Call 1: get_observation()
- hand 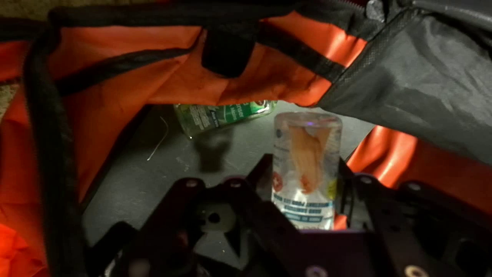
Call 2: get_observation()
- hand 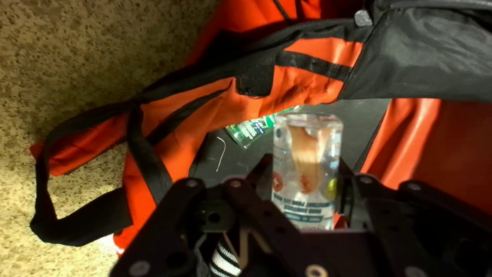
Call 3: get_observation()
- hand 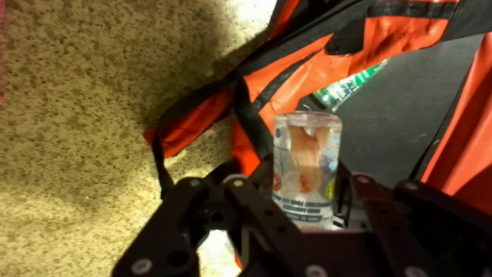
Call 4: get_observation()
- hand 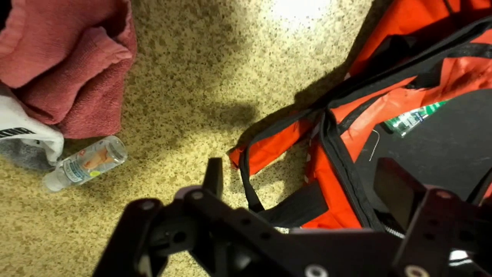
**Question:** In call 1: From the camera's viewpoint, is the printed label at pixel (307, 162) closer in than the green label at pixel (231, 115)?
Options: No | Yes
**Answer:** Yes

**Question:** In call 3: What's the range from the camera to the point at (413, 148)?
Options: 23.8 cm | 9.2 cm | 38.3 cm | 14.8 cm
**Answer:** 38.3 cm

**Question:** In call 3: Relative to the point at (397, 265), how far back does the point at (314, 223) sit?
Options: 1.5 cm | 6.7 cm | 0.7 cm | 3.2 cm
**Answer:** 6.7 cm

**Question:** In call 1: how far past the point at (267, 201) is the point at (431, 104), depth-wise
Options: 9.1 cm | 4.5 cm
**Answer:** 9.1 cm

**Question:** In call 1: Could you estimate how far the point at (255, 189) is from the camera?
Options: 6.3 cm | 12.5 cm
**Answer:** 12.5 cm

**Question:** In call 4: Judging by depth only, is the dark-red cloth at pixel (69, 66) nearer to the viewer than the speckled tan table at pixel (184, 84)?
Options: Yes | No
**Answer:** Yes

